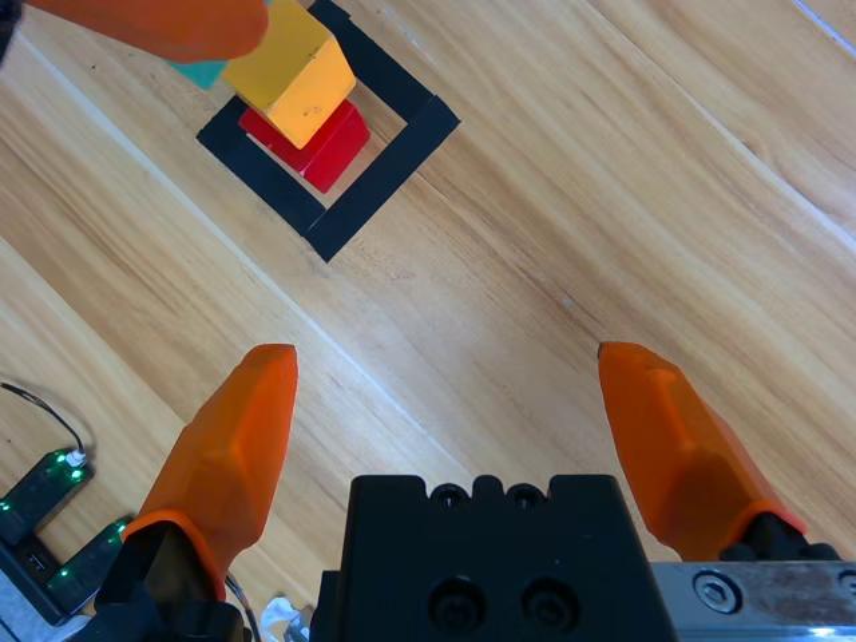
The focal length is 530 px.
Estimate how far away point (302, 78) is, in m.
0.20
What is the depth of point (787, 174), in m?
0.26
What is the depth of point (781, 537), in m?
0.09
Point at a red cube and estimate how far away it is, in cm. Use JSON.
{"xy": [340, 139], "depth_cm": 25.0}
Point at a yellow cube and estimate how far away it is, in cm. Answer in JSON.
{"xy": [296, 79], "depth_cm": 20.0}
